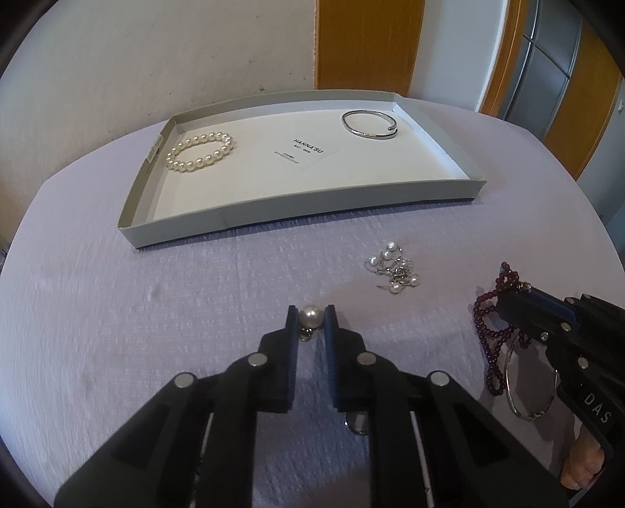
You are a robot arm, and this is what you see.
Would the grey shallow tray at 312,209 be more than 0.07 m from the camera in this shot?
yes
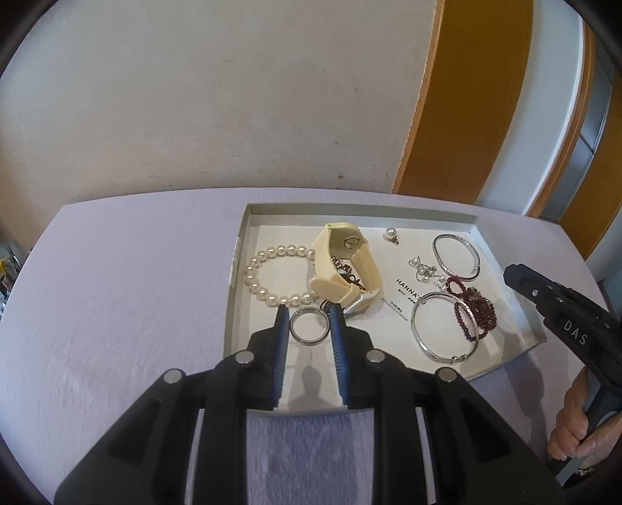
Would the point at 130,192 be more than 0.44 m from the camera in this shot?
no
